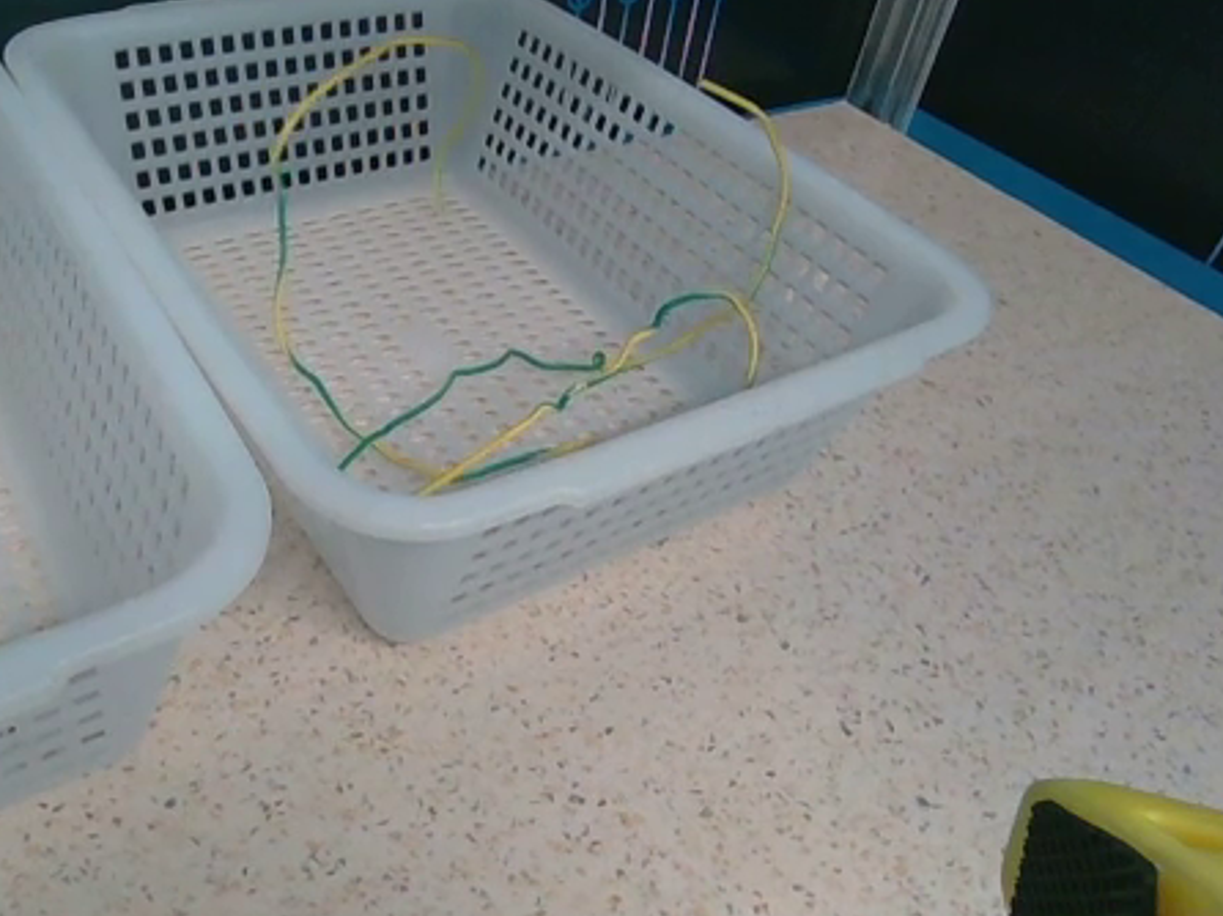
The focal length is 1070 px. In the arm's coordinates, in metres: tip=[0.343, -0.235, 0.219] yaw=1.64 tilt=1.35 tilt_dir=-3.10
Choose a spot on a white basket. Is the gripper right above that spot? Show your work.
White basket: pixel (607, 193)
Where the gripper would land: below the picture
Error right in the picture ≈ 0.075 m
Error up in the picture ≈ 0.420 m
Picture right, in the arm's axes = (cos(yaw), sin(yaw)) = (cos(1.64), sin(1.64)) = (-0.069, 0.998)
Picture up, in the arm's axes = (-sin(yaw), cos(yaw)) = (-0.998, -0.069)
Move = error right · picture right + error up · picture up = 0.075 · (-0.069, 0.998) + 0.420 · (-0.998, -0.069) = (-0.424, 0.046) m
Goal = tip + move = (0.343, -0.235) + (-0.424, 0.046) = (-0.081, -0.189) m
Distance to move = √((-0.424)² + 0.046²) = 0.426 m
Lined up (within 0.02 m)? 0.426 ≥ 0.02, so no
